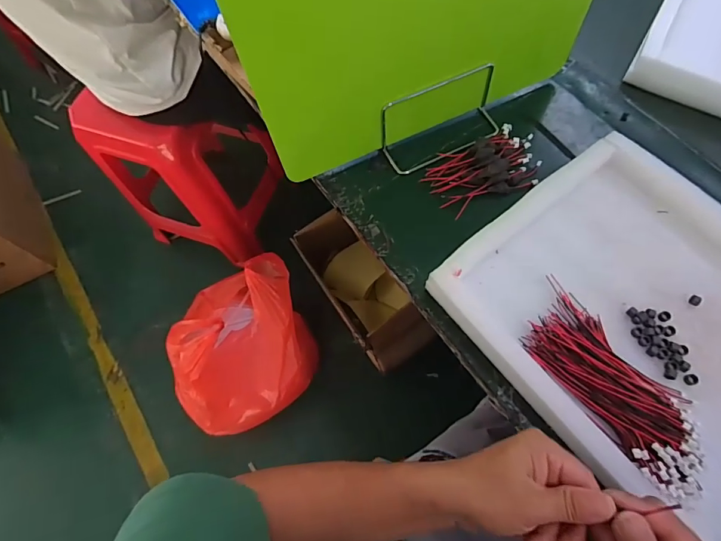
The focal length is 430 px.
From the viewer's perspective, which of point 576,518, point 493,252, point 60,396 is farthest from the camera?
point 60,396

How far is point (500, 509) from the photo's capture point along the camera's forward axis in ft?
0.92

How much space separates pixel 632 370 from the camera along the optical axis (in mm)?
371

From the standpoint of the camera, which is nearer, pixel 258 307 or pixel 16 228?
pixel 258 307

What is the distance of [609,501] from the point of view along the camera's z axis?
26.2 cm

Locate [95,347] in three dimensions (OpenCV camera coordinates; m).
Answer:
(-0.743, 0.216, 1.251)

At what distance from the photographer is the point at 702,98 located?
20.11 inches

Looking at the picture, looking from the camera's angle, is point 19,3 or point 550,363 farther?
point 19,3

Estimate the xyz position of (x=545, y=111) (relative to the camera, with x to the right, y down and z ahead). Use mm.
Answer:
(247, -212, 552)

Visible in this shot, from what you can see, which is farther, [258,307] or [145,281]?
[145,281]

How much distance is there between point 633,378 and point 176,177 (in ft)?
3.22

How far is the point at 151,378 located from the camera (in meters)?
1.21

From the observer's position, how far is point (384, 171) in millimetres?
533

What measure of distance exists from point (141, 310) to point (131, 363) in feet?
0.51

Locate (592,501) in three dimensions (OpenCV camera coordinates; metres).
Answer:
(0.150, 0.149, 0.265)

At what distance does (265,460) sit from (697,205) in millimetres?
1037

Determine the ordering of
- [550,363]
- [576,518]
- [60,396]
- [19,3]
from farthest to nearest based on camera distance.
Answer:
1. [60,396]
2. [19,3]
3. [550,363]
4. [576,518]

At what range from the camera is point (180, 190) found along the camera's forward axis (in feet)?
3.42

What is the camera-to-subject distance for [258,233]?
1253 millimetres

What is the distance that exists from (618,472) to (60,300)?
1.47 meters

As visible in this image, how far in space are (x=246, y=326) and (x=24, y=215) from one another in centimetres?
91.5

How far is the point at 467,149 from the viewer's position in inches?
20.40

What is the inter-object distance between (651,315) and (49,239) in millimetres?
1600
